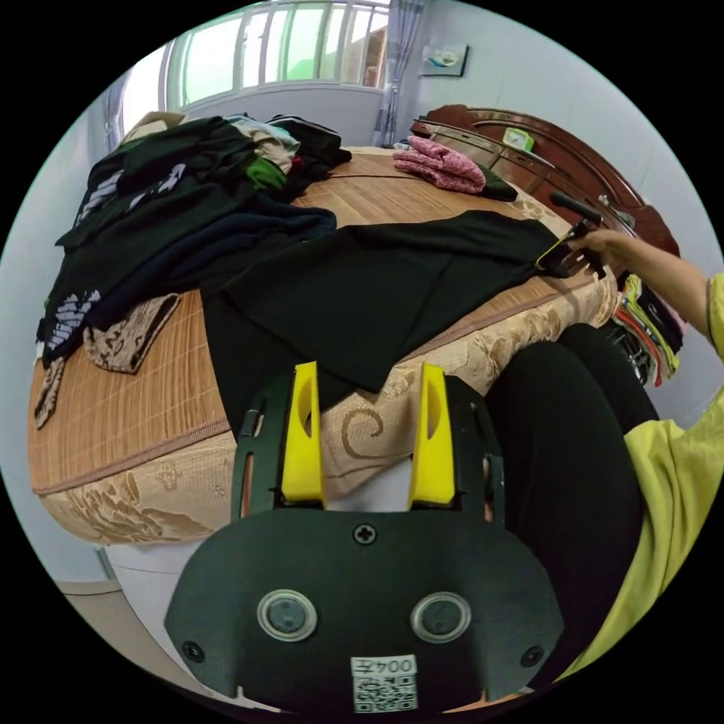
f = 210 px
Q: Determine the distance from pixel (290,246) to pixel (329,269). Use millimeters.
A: approximately 102 mm
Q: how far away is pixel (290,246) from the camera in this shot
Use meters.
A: approximately 0.402 m
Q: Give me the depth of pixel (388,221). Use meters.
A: approximately 0.605 m
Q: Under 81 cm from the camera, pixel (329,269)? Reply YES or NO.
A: YES
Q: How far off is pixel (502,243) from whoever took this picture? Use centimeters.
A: approximately 60.5 cm
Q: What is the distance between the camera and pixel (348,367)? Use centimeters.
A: approximately 32.5 cm
